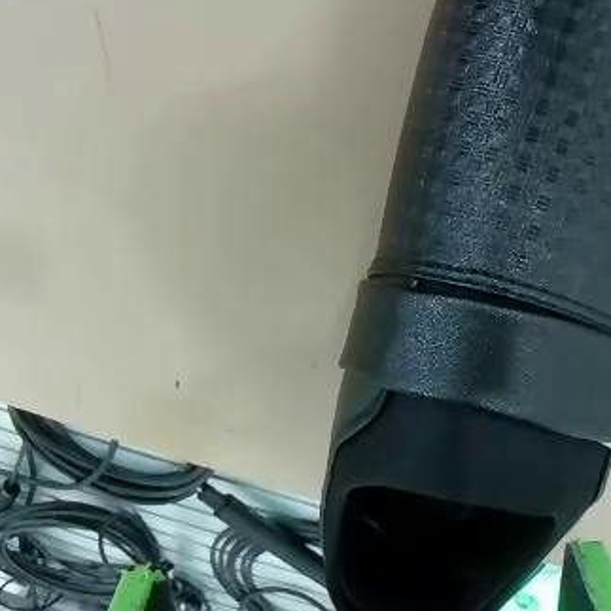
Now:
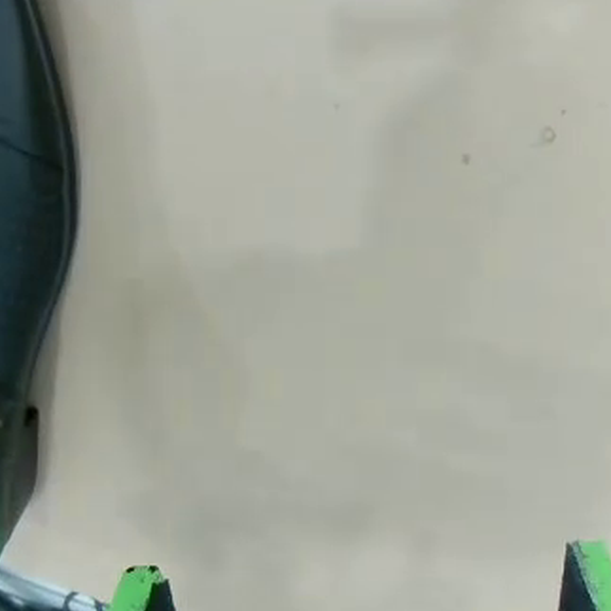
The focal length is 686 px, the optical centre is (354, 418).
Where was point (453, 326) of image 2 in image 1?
out of view
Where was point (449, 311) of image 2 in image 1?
out of view
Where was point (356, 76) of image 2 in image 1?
out of view
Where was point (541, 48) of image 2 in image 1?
out of view
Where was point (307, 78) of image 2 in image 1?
out of view
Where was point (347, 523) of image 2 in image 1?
out of view
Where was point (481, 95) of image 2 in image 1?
out of view
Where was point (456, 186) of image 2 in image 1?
out of view
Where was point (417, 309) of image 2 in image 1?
out of view
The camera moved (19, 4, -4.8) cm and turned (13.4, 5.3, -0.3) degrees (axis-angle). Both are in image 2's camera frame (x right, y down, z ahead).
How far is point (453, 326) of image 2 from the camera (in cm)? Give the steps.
Same point in image 1: out of view, so can't triangulate
Estimated depth ~ 24.2 cm
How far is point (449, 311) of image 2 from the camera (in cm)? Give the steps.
Same point in image 1: out of view, so can't triangulate
Estimated depth ~ 23.8 cm
